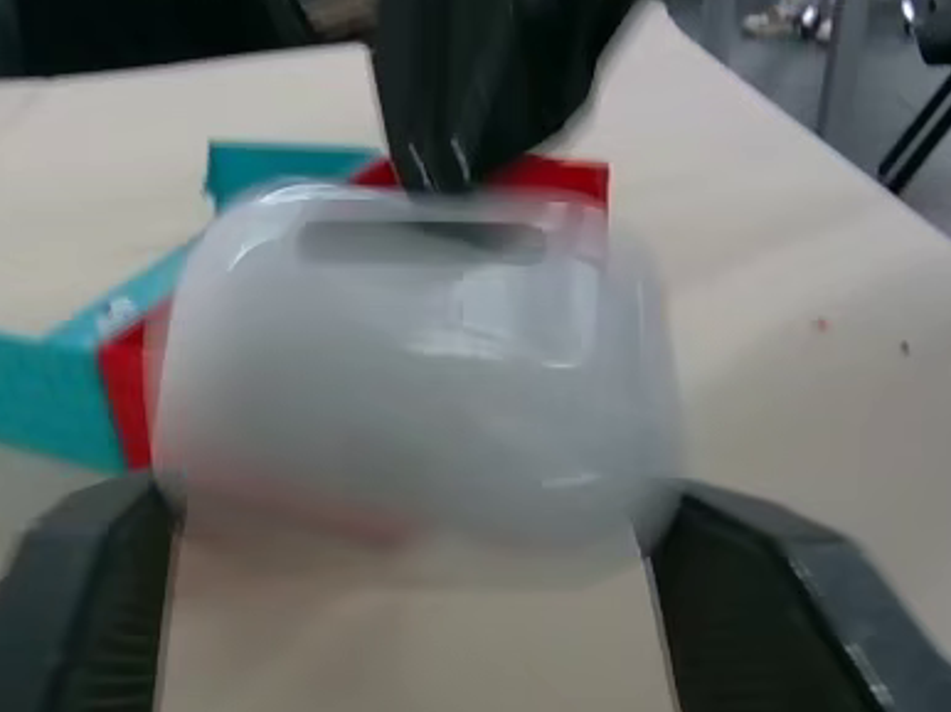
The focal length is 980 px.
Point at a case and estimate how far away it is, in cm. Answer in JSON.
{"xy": [417, 380], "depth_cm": 9.2}
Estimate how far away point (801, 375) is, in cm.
26.1
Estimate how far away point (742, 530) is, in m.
0.08
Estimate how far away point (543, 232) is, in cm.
9.9
